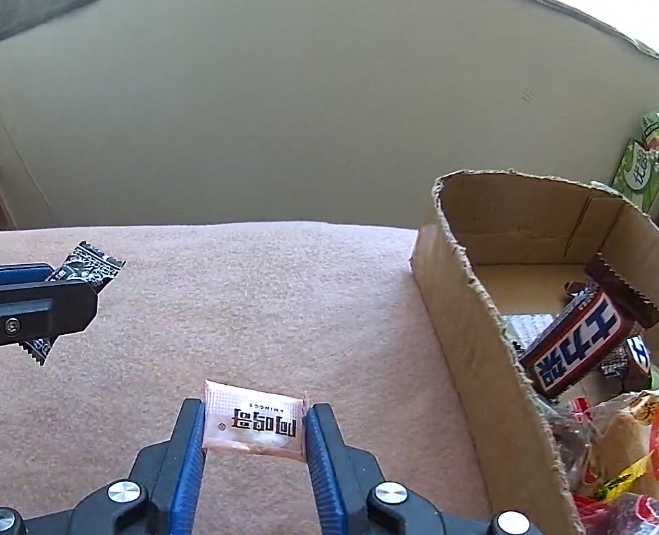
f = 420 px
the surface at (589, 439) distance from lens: 5 inches
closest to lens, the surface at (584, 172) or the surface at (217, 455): The surface at (217, 455)
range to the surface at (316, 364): 7 inches
